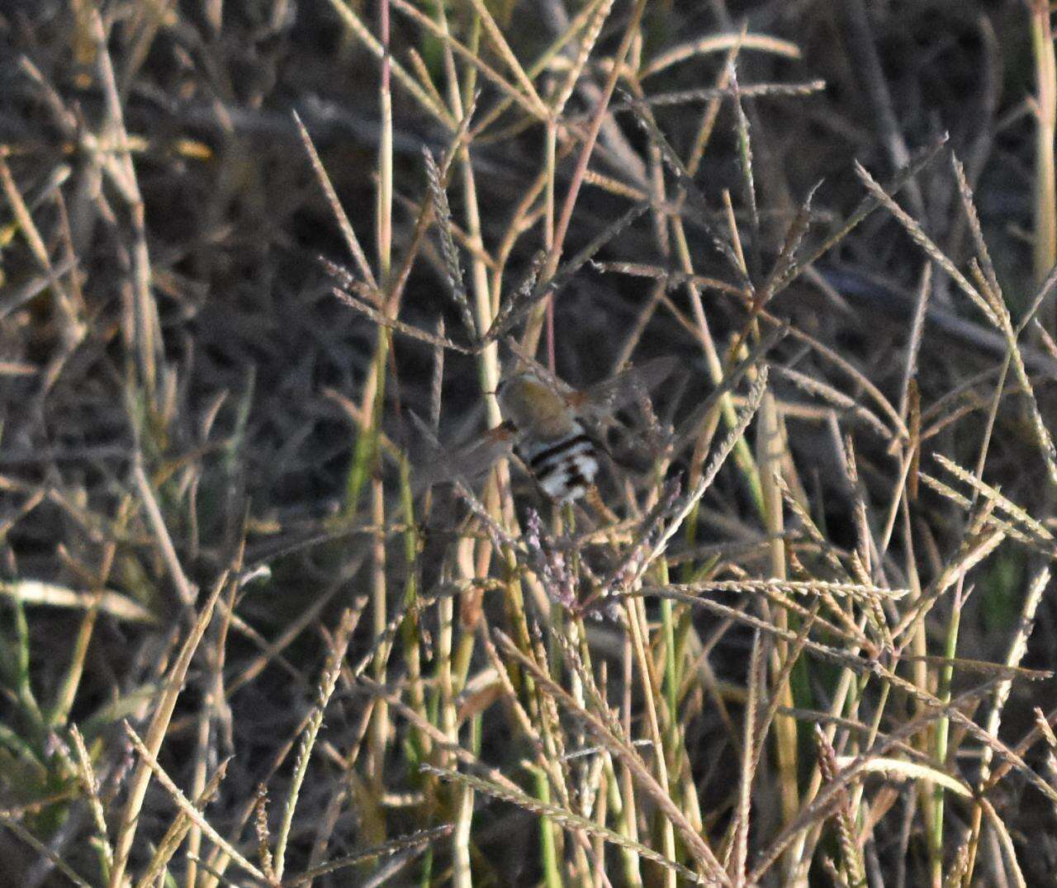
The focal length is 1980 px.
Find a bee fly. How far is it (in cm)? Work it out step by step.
Pixel: (553, 430)
Endpoints: (428, 480), (675, 365)
Apparent size = √((675 - 428)² + (480 - 365)²) = 272 px
Real size ≈ 3.7 cm
Depth = focal length · real size / apparent size = 1980 · 3.7 / 272 = 26.9 cm
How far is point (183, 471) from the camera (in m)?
0.343
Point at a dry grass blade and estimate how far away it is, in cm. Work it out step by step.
Pixel: (561, 817)
Endpoints: (424, 764), (705, 880)
Apparent size = √((705 - 424)² + (880 - 764)²) = 304 px
Real size ≈ 3.1 cm
Depth = focal length · real size / apparent size = 1980 · 3.1 / 304 = 20.2 cm
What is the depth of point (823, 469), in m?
0.352
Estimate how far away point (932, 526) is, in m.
0.336
